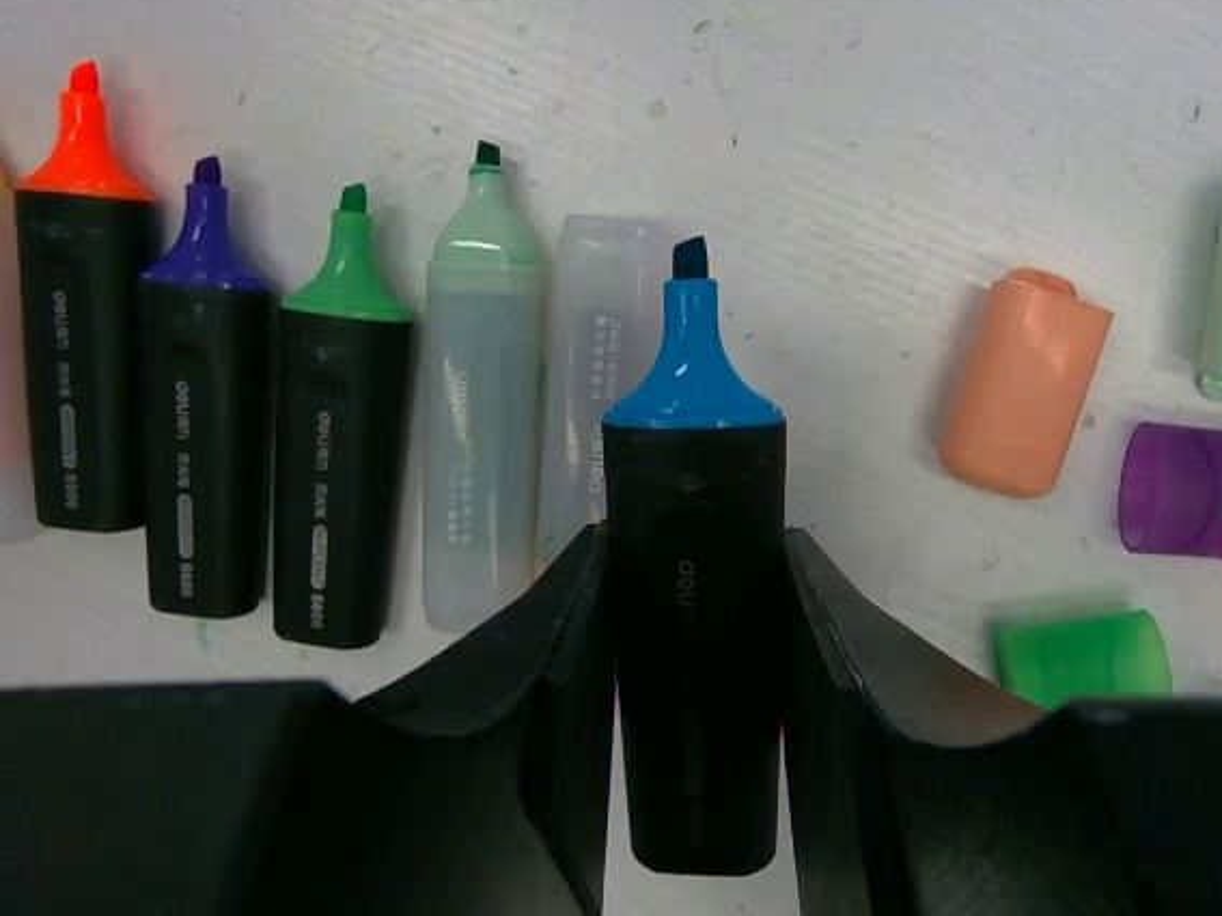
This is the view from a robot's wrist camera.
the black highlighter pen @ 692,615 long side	9.7 cm
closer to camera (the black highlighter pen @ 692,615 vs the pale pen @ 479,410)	the black highlighter pen
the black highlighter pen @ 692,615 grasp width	2.6 cm
